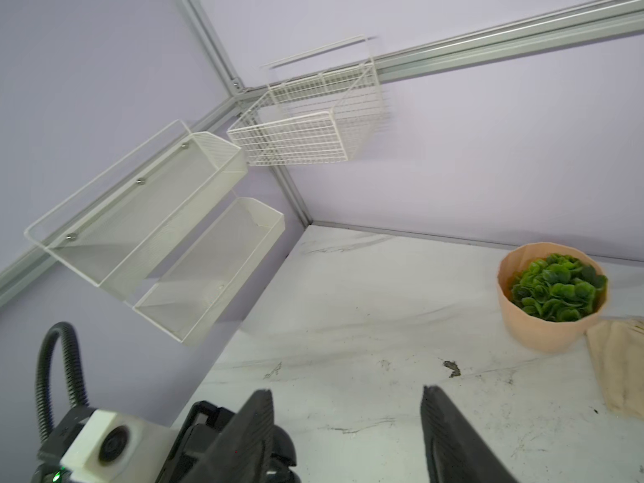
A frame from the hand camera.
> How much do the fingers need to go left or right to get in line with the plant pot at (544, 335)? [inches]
For the plant pot at (544, 335): 11.6 inches to the right.
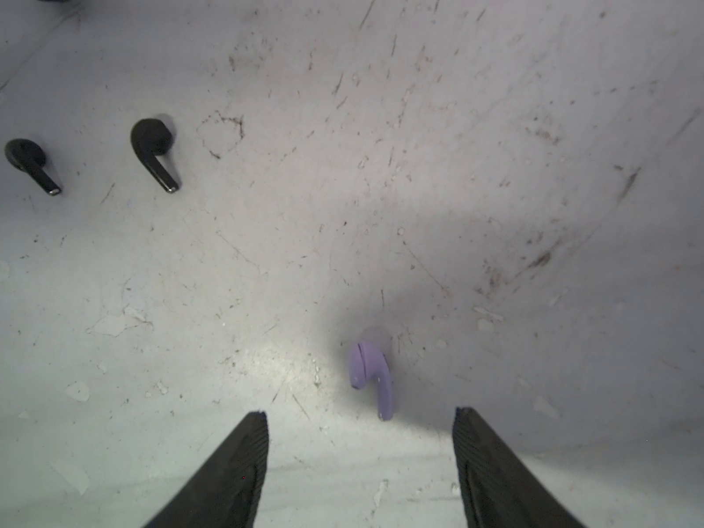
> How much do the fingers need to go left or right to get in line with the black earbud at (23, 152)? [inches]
For the black earbud at (23, 152): 6.8 inches to the left.
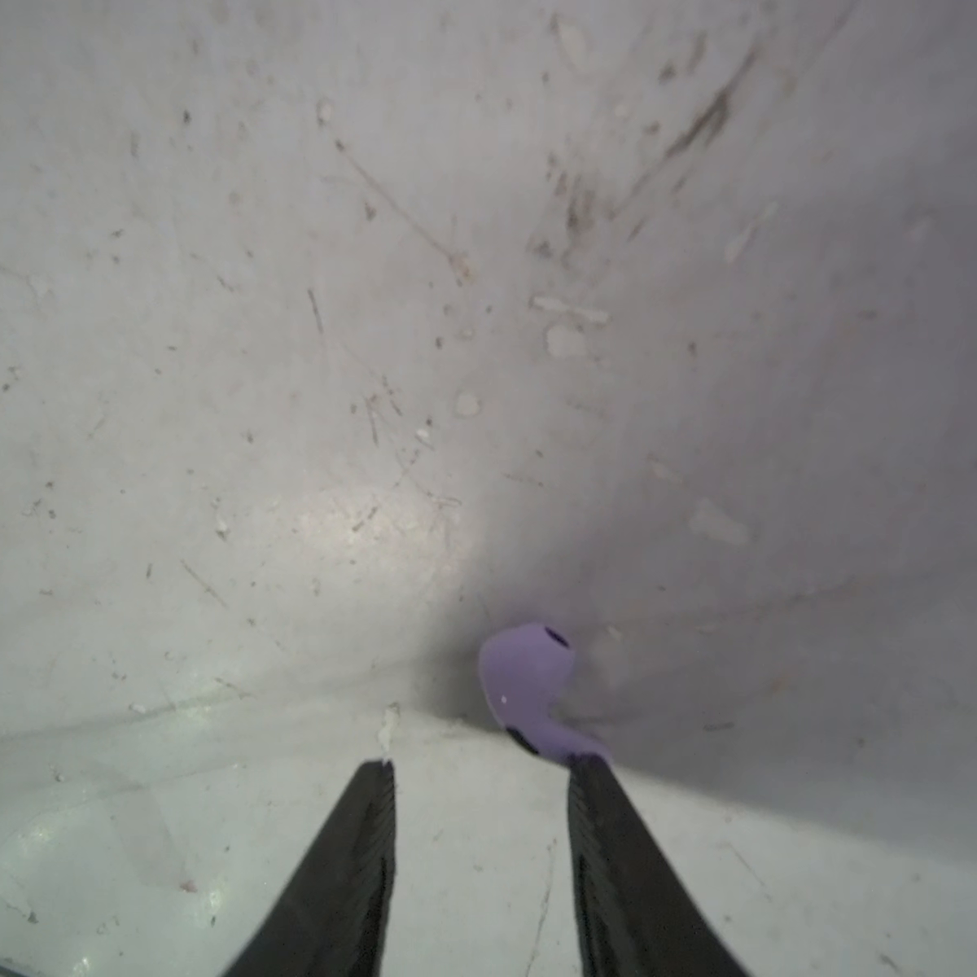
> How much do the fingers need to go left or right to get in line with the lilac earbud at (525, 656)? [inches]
For the lilac earbud at (525, 656): 0.4 inches to the right.
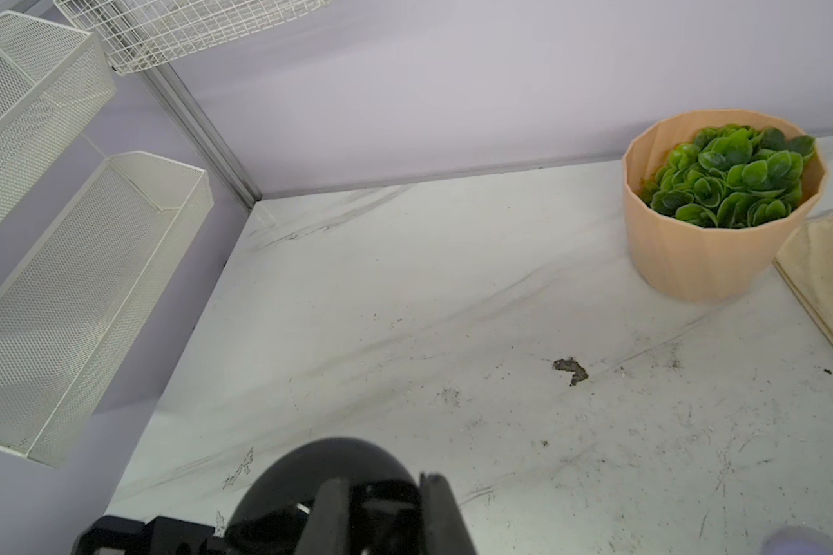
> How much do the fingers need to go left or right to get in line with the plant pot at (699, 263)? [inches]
For the plant pot at (699, 263): 10.7 inches to the right.
